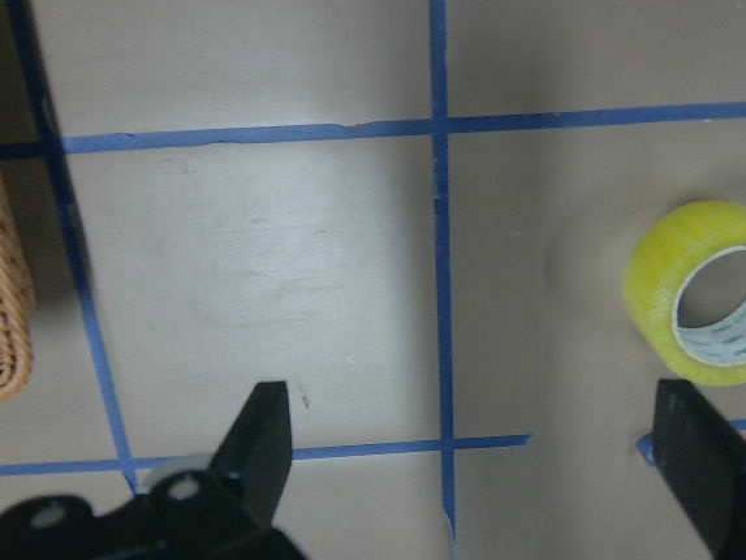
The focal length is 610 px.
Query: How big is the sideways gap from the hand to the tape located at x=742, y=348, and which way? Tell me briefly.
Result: From here, 192 millimeters right.
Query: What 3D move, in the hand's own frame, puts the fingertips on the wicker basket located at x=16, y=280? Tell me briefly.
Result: Go 250 millimeters left, 20 millimeters down and 181 millimeters forward.
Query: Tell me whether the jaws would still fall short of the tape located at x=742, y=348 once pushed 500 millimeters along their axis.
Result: nope
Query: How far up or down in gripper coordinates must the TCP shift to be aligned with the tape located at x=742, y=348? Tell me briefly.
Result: The gripper should go 79 millimeters down.
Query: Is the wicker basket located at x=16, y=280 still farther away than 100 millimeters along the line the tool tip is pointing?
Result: yep
